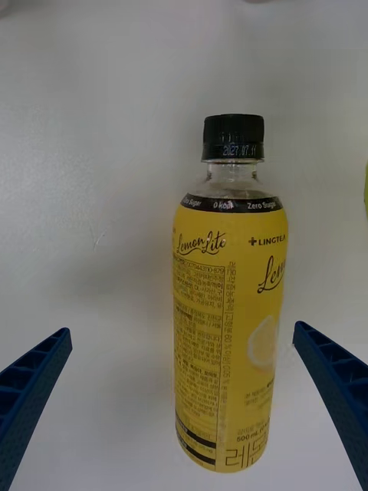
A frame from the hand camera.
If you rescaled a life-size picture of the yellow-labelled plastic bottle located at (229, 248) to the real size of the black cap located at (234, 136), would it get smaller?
yes
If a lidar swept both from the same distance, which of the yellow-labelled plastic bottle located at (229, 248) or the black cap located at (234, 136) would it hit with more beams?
the yellow-labelled plastic bottle
